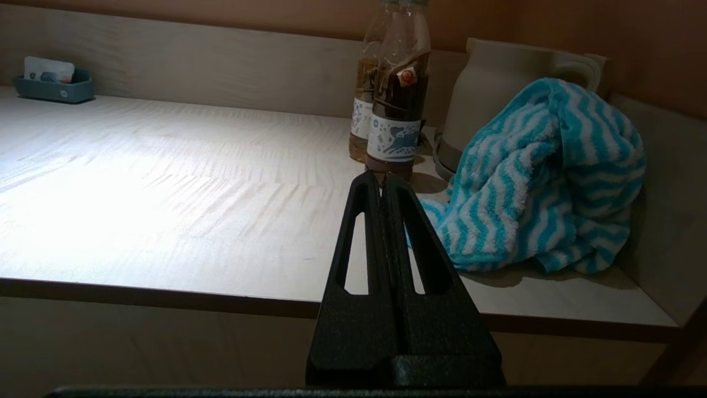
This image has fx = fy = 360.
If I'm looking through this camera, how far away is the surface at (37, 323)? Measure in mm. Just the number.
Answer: 293
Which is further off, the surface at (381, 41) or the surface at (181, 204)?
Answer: surface at (381, 41)
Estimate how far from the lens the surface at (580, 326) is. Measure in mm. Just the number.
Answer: 297
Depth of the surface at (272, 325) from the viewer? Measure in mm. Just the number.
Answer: 295
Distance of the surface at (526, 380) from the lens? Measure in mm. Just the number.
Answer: 323
